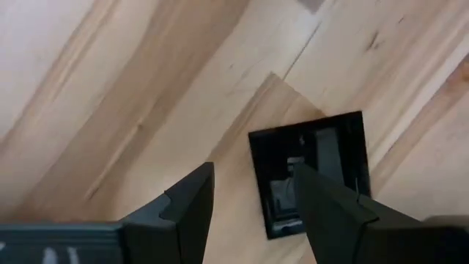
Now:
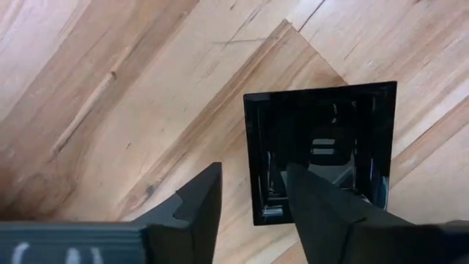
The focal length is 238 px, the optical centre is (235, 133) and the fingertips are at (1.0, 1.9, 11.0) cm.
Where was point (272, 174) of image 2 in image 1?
[277, 197]
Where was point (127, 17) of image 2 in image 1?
[147, 84]
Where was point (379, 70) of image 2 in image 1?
[348, 102]
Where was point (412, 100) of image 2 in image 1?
[376, 123]
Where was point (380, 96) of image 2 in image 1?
[353, 121]
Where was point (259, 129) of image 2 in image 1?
[262, 159]
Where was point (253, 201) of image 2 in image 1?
[266, 218]
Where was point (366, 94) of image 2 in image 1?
[341, 121]
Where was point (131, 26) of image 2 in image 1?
[151, 90]
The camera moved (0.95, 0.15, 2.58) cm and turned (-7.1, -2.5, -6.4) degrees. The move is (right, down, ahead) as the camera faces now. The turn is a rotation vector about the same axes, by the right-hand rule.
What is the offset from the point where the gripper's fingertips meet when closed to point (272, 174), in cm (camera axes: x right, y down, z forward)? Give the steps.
Match in image 1: (277, 197)
Lens distortion: small
Corrected for the turn = (277, 197) rotated by (7.1, 2.5, 6.4) degrees = (281, 171)
Disparity in x = 281 - 272 = 9 px, too small to triangulate
Estimated depth ≈ 10.9 cm
Right of the camera = (x - centre x) · depth / focal length = (272 - 235) · 10.9 / 238 = 1.7 cm
Down from the camera = (y - centre y) · depth / focal length = (174 - 133) · 10.9 / 238 = 1.9 cm
From the fingertips = (right, down, depth) - fingertips = (1.7, 1.9, 10.9) - (1.0, 1.9, 11.0) = (0.7, 0.0, -0.1) cm
Between the fingers? yes
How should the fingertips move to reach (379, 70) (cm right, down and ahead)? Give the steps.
Match in image 1: (348, 102)
Lens distortion: small
Corrected for the turn = (348, 102) rotated by (7.1, 2.5, 6.4) degrees = (368, 84)
Disparity in y = 84 - 70 = 14 px
Pixels from centre = 84 - 133 = -49 px
Depth = (focal length · move down - pixels from centre · move ahead) / disparity = (238 · 0.15 - (-49) · 2.58) / 14 = (35.7 - (-126.42)) / 14 = 162.12 / 14 = 11.6 cm
Right of the camera = (x - centre x) · depth / focal length = (379 - 235) · 11.6 / 238 = 7.0 cm
Down from the camera = (y - centre y) · depth / focal length = (70 - 133) · 11.6 / 238 = -3.1 cm
From the fingertips = (right, down, depth) - fingertips = (7.0, -3.1, 11.6) - (1.0, 1.9, 11.0) = (6.0, -5.0, 0.6) cm
Between the fingers? no
